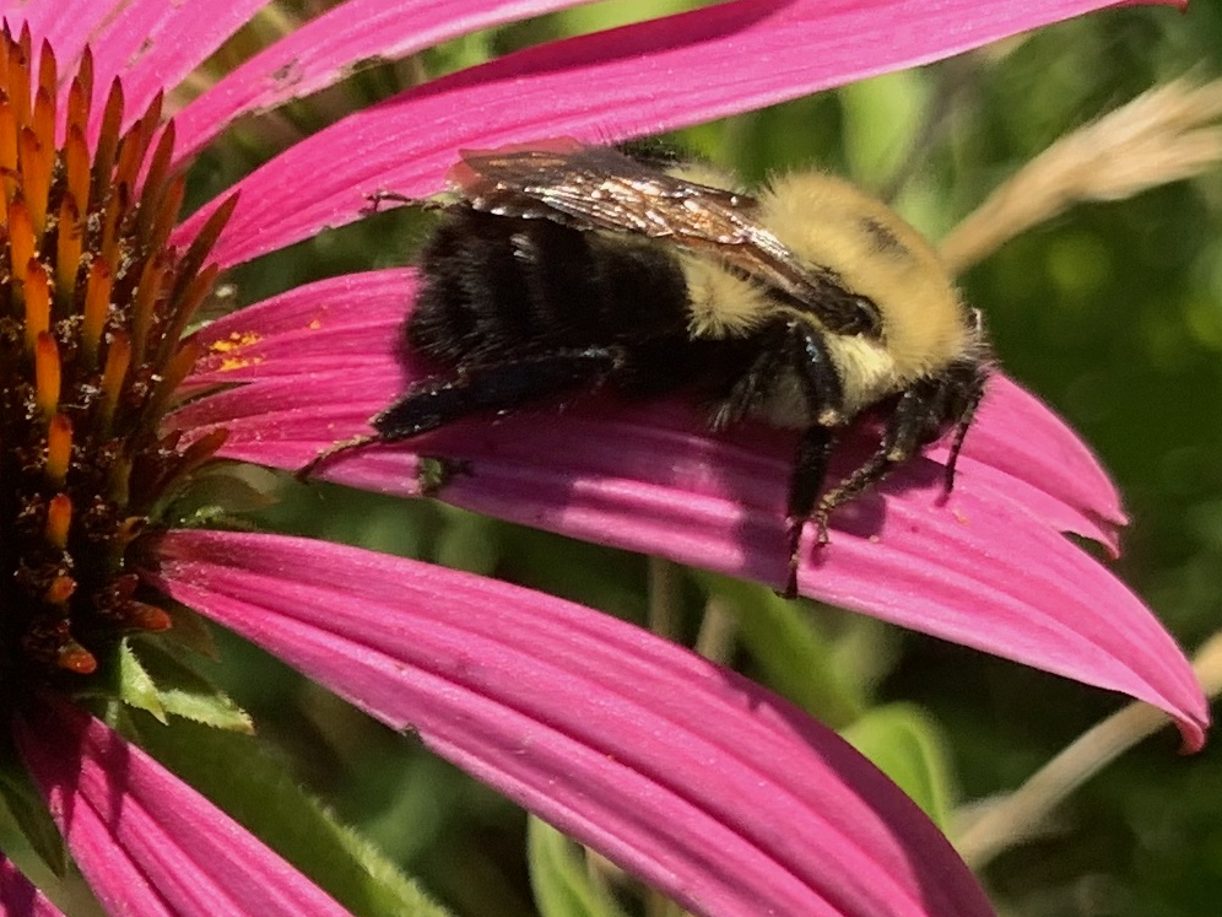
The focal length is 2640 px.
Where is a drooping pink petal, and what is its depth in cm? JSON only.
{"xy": [715, 491], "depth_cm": 7.4}
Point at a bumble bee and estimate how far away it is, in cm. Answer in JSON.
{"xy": [692, 309], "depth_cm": 7.4}
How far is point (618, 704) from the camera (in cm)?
7.1
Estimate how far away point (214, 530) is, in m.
0.081
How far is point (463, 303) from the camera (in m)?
0.078
